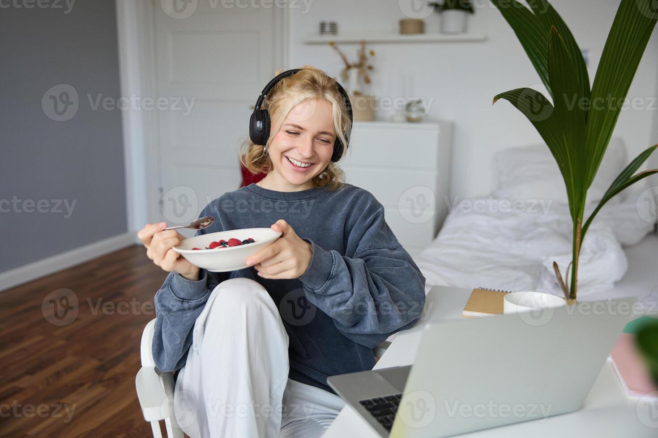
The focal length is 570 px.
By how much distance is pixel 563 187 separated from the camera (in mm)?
2982

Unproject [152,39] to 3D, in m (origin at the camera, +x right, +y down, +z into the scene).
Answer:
(-1.24, -1.26, 3.98)

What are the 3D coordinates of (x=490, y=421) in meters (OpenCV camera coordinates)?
(0.19, 0.24, 0.67)

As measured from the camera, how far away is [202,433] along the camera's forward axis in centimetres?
89

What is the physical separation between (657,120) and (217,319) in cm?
301

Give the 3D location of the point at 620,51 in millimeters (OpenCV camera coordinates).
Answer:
(548, -316, 1066)

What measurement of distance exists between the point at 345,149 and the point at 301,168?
12cm

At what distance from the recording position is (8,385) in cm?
209

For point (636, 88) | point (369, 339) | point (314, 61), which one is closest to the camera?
point (369, 339)

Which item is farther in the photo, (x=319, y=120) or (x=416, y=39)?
(x=416, y=39)

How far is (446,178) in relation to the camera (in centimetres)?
357

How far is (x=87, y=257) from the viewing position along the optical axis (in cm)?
372

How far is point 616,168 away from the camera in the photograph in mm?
3137

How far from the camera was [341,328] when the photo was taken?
1.02 meters

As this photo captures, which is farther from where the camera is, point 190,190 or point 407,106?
point 190,190

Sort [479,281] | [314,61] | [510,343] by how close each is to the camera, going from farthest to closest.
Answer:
[314,61]
[479,281]
[510,343]

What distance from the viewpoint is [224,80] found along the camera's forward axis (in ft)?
13.0

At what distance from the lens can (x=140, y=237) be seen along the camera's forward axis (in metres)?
0.89

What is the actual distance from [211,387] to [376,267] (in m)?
0.38

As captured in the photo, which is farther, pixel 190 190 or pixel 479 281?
pixel 190 190

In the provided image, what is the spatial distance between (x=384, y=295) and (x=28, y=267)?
9.62 ft

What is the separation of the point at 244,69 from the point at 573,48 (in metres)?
3.04

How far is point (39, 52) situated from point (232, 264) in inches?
120
